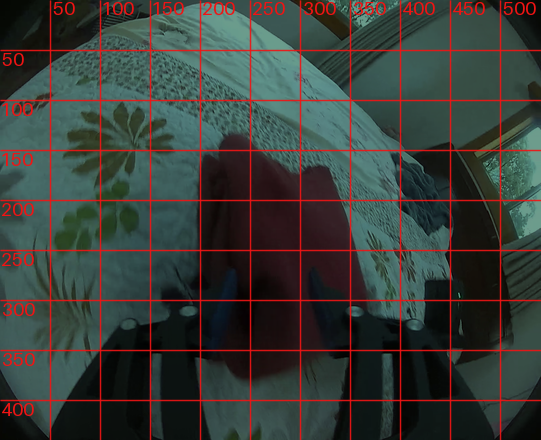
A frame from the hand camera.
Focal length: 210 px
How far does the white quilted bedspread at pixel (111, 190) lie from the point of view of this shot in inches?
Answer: Looks like 6.2 inches.
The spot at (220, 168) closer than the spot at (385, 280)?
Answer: Yep.
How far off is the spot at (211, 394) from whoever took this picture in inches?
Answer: I'd estimate 5.4 inches.
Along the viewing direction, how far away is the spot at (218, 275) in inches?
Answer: It's 7.4 inches away.
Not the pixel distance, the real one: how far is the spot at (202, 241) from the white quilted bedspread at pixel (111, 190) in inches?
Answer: roughly 4.3 inches
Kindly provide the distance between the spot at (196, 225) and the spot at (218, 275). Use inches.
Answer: 2.3 inches or so.
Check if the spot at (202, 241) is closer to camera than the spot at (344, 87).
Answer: Yep.
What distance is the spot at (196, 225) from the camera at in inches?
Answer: That's 8.2 inches.
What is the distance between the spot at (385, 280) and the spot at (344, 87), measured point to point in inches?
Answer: 66.0 inches or so.
